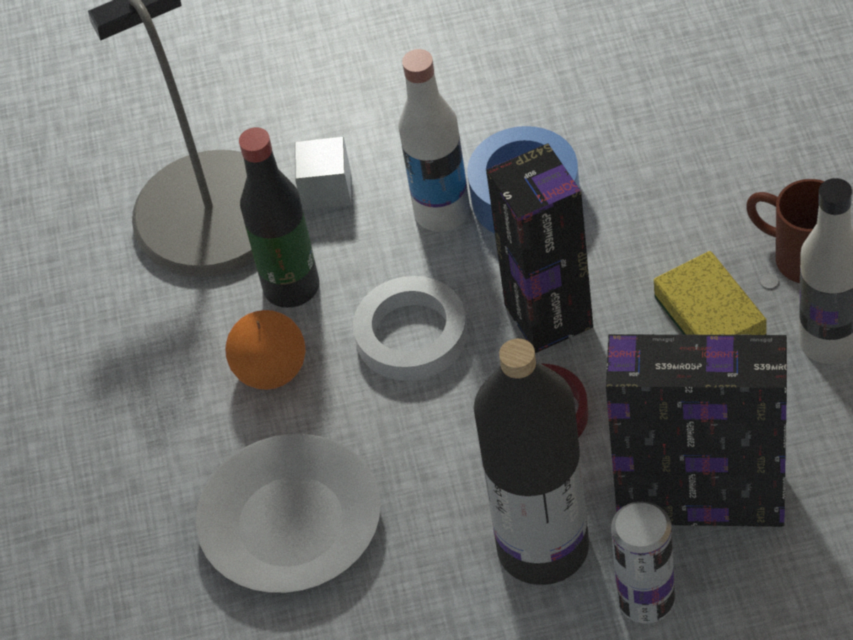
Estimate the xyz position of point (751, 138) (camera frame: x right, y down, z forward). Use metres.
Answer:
(0.345, -0.193, 2.543)

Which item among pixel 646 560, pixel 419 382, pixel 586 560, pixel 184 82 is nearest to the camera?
pixel 646 560

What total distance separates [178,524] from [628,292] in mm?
511

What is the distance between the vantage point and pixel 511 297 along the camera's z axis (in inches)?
94.48

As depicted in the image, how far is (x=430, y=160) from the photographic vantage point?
242.1cm

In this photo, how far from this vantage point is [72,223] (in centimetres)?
257.5

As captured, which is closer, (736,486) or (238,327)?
(736,486)

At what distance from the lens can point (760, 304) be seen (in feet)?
7.914

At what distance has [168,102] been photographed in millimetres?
2666

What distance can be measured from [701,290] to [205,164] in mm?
563

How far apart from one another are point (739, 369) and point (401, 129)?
1.630 feet

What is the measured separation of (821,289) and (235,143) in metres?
0.699

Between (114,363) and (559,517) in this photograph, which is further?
(114,363)

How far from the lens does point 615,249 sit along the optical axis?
2473 mm

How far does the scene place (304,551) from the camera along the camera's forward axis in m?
2.292

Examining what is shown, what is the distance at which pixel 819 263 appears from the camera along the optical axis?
7.370 feet

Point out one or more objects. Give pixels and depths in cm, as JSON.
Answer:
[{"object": "cube", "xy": [323, 173], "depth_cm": 250.9}, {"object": "box", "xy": [699, 426], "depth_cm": 213.1}]

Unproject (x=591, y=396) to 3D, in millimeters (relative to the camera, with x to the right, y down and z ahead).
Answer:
(162, 75, 2368)
